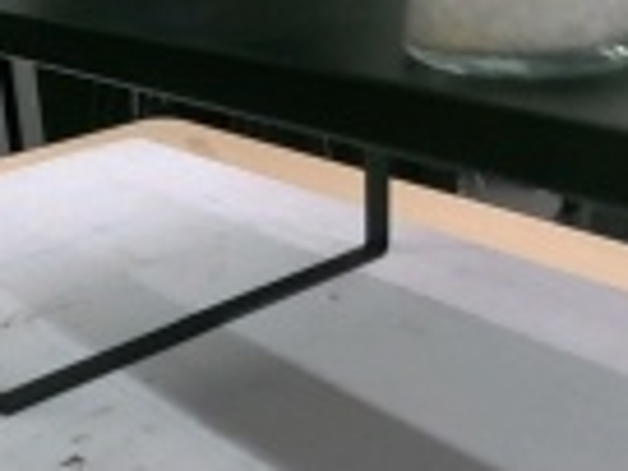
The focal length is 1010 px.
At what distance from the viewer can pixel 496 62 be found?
0.608 ft

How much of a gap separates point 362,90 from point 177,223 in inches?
13.87

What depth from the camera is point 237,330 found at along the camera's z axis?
421mm

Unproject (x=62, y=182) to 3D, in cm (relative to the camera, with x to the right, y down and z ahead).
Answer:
(-15.3, -3.2, 60.3)

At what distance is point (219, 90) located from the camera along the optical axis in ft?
0.733

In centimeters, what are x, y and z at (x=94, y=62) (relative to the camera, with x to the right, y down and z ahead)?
(-5.7, -4.4, 25.8)

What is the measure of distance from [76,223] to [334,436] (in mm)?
247

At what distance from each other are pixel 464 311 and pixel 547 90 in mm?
267

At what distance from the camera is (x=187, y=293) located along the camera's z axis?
17.98 inches

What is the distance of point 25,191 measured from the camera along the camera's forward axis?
1.944ft

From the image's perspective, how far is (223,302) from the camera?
440 mm

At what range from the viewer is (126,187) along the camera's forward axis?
594 mm

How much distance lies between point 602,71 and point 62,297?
0.318 meters

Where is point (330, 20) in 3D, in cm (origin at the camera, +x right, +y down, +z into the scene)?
(0.3, -5.1, 24.6)

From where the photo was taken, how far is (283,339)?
1.359 feet

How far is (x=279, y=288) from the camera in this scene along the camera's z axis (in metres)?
0.453
